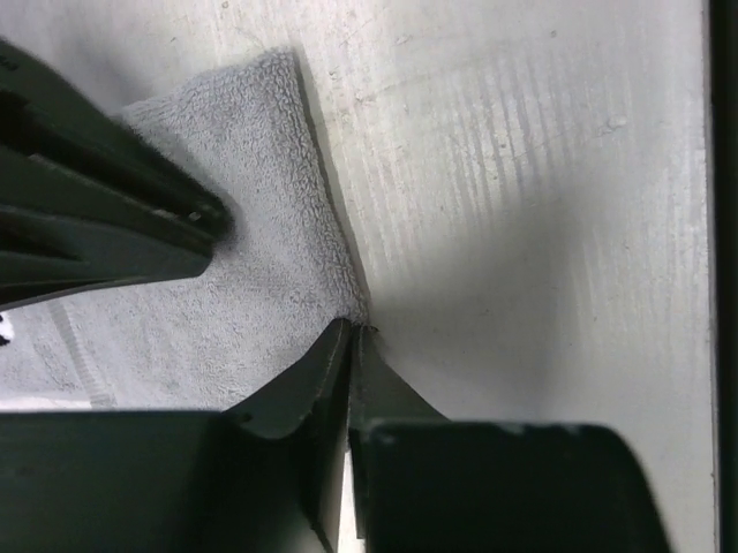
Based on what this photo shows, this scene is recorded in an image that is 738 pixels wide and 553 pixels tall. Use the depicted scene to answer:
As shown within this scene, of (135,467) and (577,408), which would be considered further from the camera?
(577,408)

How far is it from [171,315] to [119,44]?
0.106 meters

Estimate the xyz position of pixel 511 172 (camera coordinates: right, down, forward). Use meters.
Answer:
(0.037, -0.028, 0.116)

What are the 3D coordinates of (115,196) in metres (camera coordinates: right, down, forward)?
(-0.072, -0.025, 0.130)

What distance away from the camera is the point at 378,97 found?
12.7 cm

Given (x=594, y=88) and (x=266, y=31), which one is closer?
(x=594, y=88)

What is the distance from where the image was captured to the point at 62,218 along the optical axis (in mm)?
121

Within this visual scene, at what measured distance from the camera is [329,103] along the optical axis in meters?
0.135

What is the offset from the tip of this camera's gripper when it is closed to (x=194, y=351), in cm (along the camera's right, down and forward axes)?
(-6.7, 1.2, 3.9)

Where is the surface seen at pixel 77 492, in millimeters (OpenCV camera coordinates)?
(-19, 14, 30)

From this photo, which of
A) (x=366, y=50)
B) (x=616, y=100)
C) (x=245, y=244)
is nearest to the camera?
(x=616, y=100)

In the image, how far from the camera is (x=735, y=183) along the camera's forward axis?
96 mm

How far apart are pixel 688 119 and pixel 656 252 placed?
3.0 cm

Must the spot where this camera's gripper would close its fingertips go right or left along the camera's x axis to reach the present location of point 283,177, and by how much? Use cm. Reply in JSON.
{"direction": "left", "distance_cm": 2.1}

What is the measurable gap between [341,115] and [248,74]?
33 millimetres

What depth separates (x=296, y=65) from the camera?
136mm

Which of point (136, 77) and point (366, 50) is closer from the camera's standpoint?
point (366, 50)

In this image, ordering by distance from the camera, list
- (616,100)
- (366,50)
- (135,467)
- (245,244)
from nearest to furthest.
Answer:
(135,467) < (616,100) < (366,50) < (245,244)

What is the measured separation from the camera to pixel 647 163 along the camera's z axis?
0.102 meters

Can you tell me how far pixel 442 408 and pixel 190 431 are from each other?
0.410 ft

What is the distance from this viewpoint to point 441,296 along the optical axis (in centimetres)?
13.6

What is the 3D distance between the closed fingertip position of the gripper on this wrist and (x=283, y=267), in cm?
3.2

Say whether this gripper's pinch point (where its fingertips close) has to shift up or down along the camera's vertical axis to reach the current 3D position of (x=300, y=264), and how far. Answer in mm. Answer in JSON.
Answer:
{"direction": "up", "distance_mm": 23}

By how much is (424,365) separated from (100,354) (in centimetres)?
17.1

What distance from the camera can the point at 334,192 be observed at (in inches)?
5.63

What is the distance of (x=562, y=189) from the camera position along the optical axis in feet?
0.367

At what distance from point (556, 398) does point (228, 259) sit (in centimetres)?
11.6
